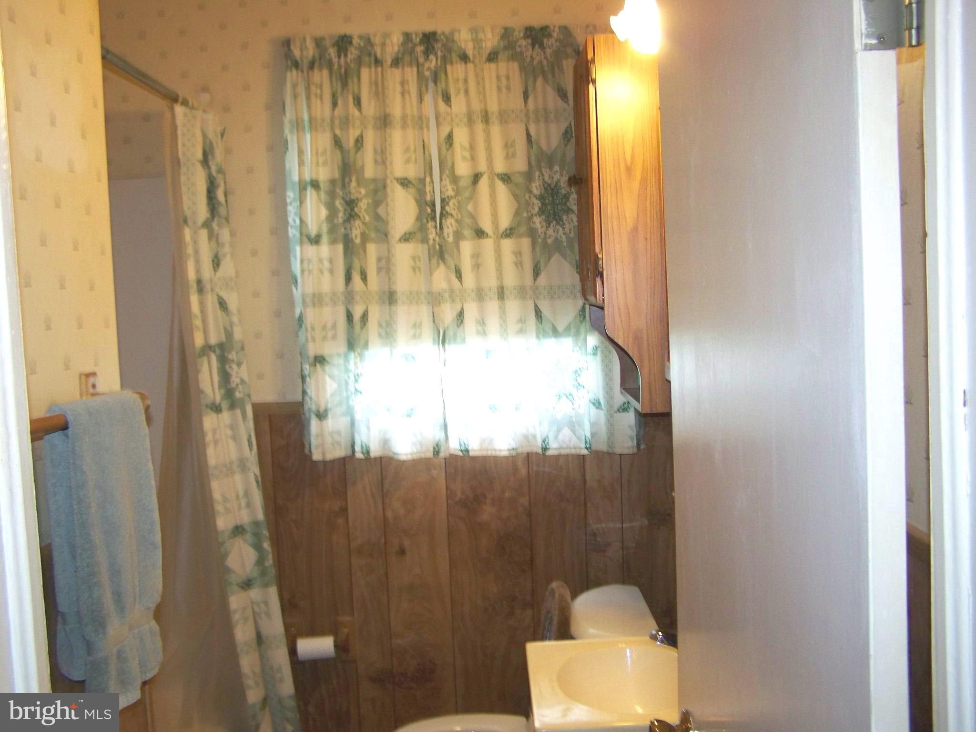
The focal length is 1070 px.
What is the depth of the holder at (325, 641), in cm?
299.4
